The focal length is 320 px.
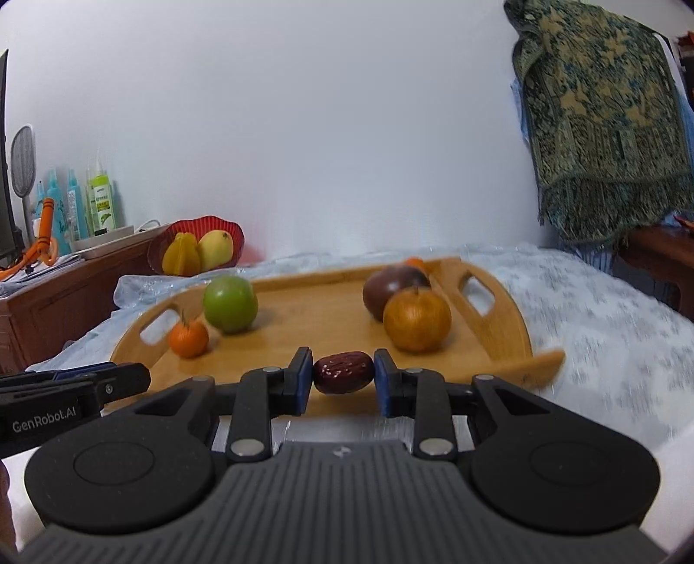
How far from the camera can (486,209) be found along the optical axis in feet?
2.342

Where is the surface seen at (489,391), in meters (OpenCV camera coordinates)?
(0.041, 0.032, 0.081)

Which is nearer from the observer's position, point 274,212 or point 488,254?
point 488,254

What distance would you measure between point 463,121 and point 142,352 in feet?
2.480

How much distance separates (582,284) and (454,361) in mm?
265

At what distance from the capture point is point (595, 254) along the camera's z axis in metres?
0.554

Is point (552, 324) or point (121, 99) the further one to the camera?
point (121, 99)

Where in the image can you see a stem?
(183, 317)

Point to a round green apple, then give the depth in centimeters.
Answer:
(230, 304), 30.1 centimeters

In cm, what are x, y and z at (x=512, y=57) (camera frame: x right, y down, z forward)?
(41.9, -54.9, 58.5)

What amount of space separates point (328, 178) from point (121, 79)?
2.421 feet

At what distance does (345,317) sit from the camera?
0.328 meters

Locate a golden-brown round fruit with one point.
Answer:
(417, 320)

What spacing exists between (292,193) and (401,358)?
0.588 meters

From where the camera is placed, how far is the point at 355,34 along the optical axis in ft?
2.006

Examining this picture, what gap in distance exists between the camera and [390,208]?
2.413 feet

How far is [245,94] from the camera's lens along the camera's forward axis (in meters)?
0.676

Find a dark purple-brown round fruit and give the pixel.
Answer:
[393, 287]

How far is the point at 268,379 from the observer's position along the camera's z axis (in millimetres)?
96

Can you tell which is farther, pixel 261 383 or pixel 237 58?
pixel 237 58

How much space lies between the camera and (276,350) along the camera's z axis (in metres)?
0.282
